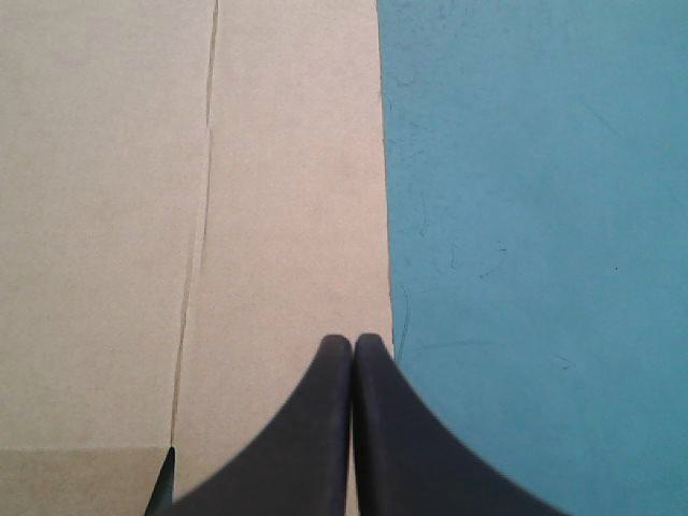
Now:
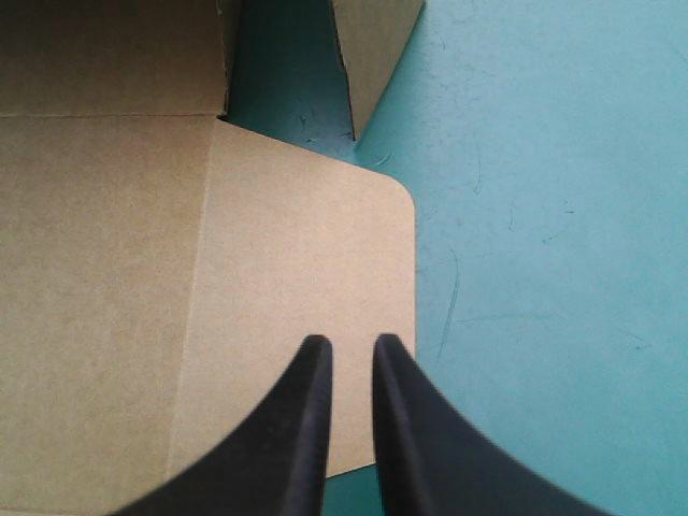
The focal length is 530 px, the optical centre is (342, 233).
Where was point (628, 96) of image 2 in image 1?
[550, 147]
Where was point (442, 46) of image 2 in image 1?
[389, 106]
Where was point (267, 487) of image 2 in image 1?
on the gripper
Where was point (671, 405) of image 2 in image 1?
[594, 417]
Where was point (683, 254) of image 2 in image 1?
[600, 284]
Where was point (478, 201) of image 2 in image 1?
[424, 242]
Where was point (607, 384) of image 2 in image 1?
[539, 401]
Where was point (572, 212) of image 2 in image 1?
[505, 250]
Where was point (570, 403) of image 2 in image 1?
[507, 419]
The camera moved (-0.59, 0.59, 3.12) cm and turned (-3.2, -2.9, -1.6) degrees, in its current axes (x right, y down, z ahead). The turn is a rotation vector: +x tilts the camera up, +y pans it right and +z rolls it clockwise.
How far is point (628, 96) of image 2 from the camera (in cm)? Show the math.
In image 1: (550, 147)
Lens distortion: small
With the camera's turn undone = (550, 147) rotated by (3.2, 2.9, 1.6) degrees = (587, 121)
Parallax in x = 587 − 628 = -41 px
Pixels from centre = 587 − 342 = 245 px
Depth = (focal length × move right − pixels from centre × move ahead) / parallax = (530 × (-0.59) − 245 × 3.12) / (-41) = (-312.7 − 764.4) / (-41) = -1077.1 / (-41) = 26.3 cm
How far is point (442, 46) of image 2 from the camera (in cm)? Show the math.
In image 1: (389, 106)
Lens distortion: small
With the camera's turn undone = (389, 106) rotated by (3.2, 2.9, 1.6) degrees = (421, 75)
Parallax in y = 75 − 46 = 29 px
Pixels from centre = 75 − 233 = -158 px
Depth = (focal length × move down − pixels from centre × move ahead) / parallax = (530 × 0.59 − (-158) × 3.12) / 29 = (312.7 − (-492.96)) / 29 = 805.66 / 29 = 27.8 cm
